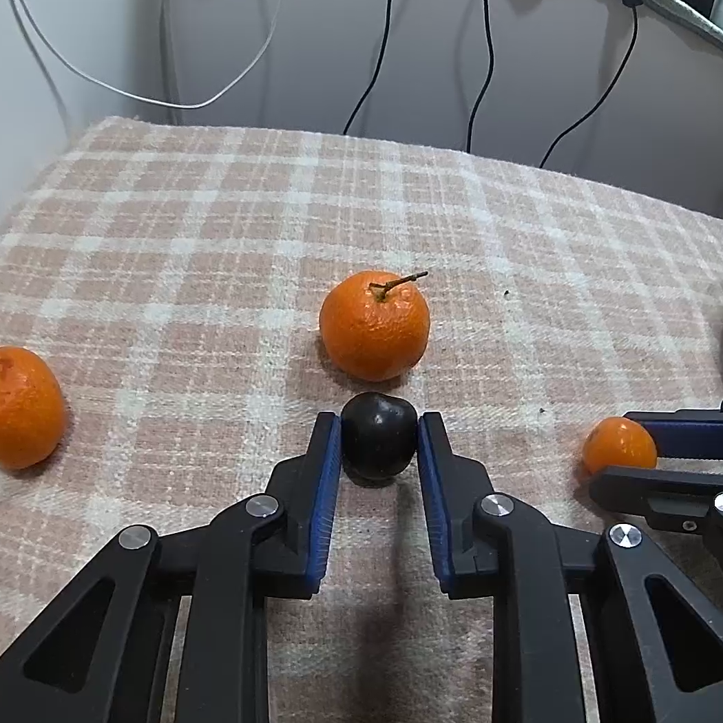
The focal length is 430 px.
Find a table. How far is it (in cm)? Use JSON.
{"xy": [223, 217], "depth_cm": 18.7}
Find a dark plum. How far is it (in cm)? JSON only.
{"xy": [378, 436], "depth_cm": 11.5}
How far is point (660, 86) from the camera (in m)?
0.38
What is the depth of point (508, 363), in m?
0.16
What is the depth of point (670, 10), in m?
0.29
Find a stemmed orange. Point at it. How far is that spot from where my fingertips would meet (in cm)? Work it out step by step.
Where the fingertips would meet: pixel (378, 427), depth ≈ 13.1 cm
Stemmed orange: pixel (374, 326), depth ≈ 13.0 cm
Ahead = object depth − fingertip depth = 13.0 − 13.1 = -0.1 cm
Right of the fingertips ≈ -0.1 cm
Down from the fingertips ≈ -3.2 cm
Straight-line distance = √(ahead² + right² + down²) = √((-0.1)² + (-0.1)² + (-3.2)²) = 3.2 cm
